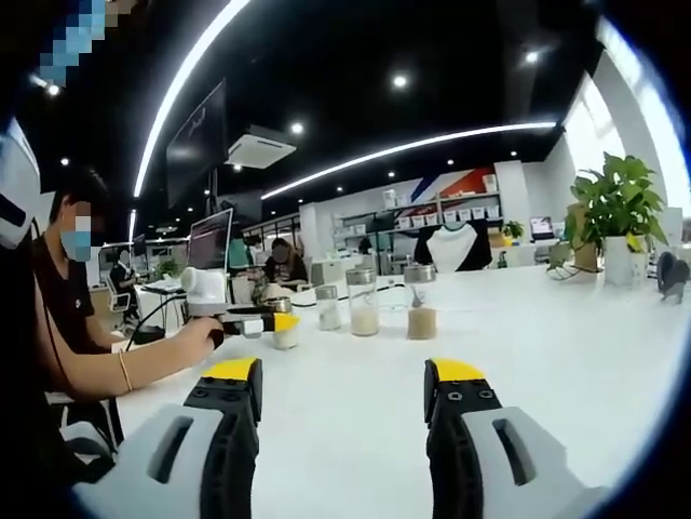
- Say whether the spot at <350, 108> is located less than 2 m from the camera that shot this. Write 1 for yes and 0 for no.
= 0
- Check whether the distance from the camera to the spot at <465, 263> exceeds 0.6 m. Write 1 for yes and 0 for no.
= 1
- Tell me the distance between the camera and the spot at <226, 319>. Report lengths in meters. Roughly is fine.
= 0.3
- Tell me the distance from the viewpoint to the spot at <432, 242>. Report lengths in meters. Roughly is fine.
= 1.2
